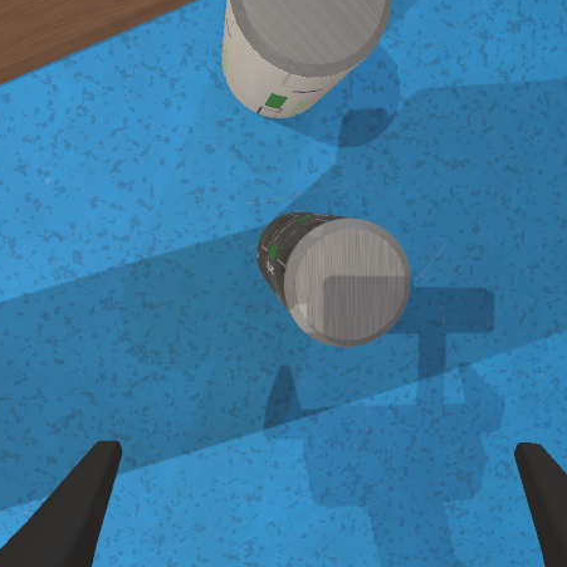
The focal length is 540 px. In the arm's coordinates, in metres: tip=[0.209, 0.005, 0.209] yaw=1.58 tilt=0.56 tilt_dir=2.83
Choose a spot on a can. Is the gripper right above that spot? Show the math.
Can: at (336, 275)
Where the gripper would land: (250, 294)
Gap right in the picture ≈ 0.025 m
Gap up in the picture ≈ 0.030 m
Picture right, in the arm's axes = (cos(yaw), sin(yaw)) = (cos(1.58), sin(1.58)) = (-0.009, 1.000)
Picture up, in the arm's axes = (-sin(yaw), cos(yaw)) = (-1.000, -0.009)
Move = gap right × picture right + gap up × picture up = 0.025 × (-0.009, 1.000) + 0.030 × (-1.000, -0.009) = (-0.030, 0.025) m
New position = tip + move = (0.209, 0.005) + (-0.030, 0.025) = (0.179, 0.030) m
Distance to move = √((-0.030)² + 0.025²) = 0.039 m
Lined up (within 0.02 m)? 0.039 ≥ 0.02, so no
